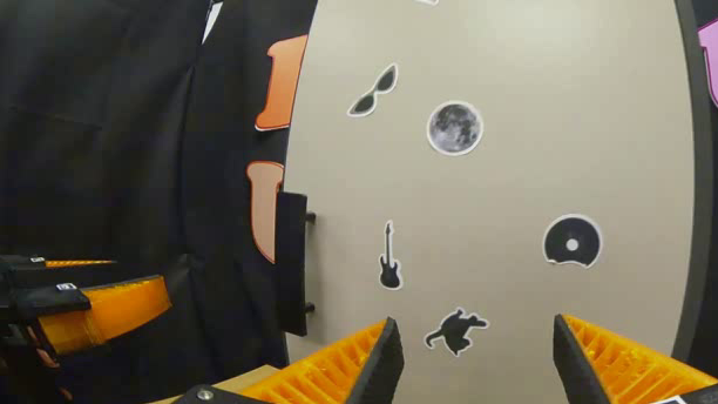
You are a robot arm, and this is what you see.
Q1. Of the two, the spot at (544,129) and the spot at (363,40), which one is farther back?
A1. spot at (363,40)

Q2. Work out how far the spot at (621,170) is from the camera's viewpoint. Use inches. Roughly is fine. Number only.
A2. 9

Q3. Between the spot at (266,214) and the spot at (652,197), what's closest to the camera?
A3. spot at (652,197)

